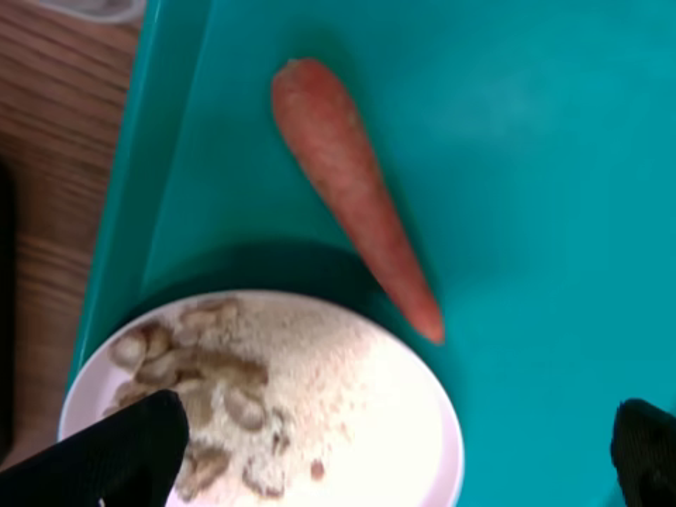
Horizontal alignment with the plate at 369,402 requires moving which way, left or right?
Left.
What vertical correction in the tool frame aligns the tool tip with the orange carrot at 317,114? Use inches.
Up: 1.8 inches.
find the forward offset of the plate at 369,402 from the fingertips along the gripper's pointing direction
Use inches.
Approximately 3.8 inches.
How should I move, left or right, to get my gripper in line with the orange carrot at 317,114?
Left.
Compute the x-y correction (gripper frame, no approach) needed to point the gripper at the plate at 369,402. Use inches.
Left: 0.6 inches, then down: 3.5 inches.
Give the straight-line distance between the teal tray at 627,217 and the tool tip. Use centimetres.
Approximately 15.9 centimetres.
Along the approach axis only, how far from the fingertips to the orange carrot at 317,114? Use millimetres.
Approximately 92 millimetres.
